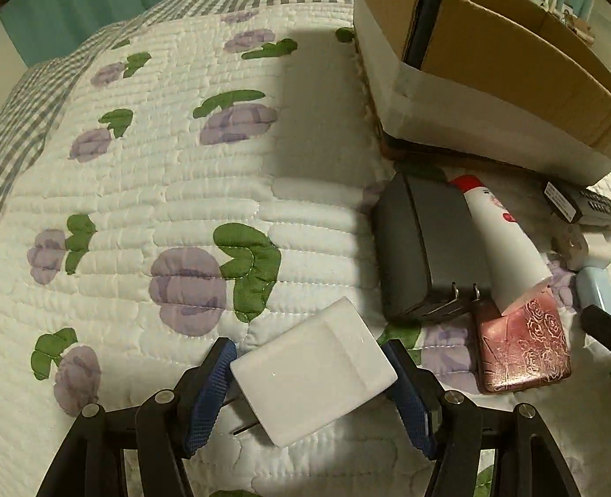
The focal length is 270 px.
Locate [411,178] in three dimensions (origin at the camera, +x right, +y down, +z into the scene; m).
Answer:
(0.049, -0.033, 0.116)

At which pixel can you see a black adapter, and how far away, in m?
(428, 247), 0.099 m

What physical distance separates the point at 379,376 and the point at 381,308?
38 mm

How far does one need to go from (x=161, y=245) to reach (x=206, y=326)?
0.173 feet

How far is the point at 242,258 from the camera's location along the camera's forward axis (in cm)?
12.3

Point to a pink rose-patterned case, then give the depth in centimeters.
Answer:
[523, 347], 9.9 centimeters

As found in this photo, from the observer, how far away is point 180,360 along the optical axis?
10.3 cm

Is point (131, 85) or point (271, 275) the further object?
point (131, 85)

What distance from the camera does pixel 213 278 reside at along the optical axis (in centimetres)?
11.9

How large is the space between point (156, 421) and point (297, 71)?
22.5cm

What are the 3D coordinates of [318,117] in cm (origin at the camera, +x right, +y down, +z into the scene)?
(0.8, -8.4, 16.0)

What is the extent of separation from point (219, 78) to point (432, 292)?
21.5 centimetres

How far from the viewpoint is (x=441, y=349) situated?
0.108 metres

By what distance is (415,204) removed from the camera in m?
0.109

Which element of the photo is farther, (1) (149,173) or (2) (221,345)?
(1) (149,173)

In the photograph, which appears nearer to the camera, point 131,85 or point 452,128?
point 452,128

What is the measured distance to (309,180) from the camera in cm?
14.1

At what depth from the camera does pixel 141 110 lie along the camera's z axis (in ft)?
0.594

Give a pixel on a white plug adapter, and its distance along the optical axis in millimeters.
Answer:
(313, 377), 87 millimeters

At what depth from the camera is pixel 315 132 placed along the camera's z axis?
155 mm
